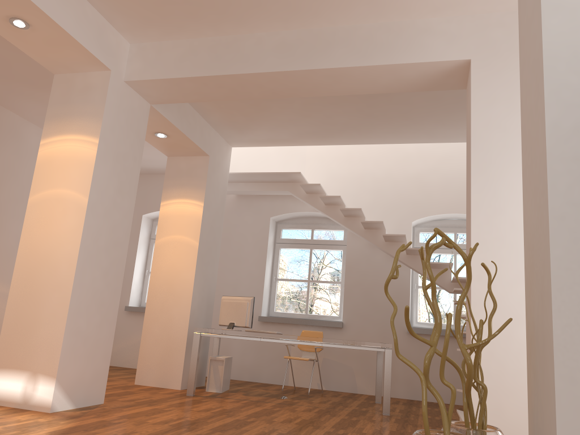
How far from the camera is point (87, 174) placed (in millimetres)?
4428

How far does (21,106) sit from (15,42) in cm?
262

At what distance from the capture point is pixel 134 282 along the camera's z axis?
881 cm

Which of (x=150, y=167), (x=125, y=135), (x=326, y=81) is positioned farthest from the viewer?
(x=150, y=167)

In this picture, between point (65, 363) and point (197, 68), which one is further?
point (197, 68)

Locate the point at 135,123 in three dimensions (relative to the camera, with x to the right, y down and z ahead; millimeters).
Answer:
(-1550, -944, 5026)

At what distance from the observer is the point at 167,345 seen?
6.23 m

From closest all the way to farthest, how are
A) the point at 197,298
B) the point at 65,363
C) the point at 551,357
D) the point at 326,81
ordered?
the point at 551,357, the point at 65,363, the point at 326,81, the point at 197,298

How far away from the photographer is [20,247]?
14.5 feet

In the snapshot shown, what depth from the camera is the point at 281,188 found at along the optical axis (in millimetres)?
7705

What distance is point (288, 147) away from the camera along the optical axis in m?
8.59

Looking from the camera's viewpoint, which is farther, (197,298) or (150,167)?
(150,167)

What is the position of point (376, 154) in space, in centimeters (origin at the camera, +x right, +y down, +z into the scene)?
(141, -101, 814)

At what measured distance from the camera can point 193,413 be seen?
4511 millimetres

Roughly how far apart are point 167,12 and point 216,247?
343cm

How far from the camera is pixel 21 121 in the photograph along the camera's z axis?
23.0 feet

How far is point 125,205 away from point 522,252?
3.53 meters

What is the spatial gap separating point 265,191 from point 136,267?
2854 millimetres

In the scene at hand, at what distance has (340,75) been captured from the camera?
4.39 m

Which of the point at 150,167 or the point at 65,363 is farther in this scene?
the point at 150,167

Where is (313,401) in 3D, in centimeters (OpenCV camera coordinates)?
(28, 220, 600)

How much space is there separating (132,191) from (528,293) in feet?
13.8

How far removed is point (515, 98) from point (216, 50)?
2.60 metres
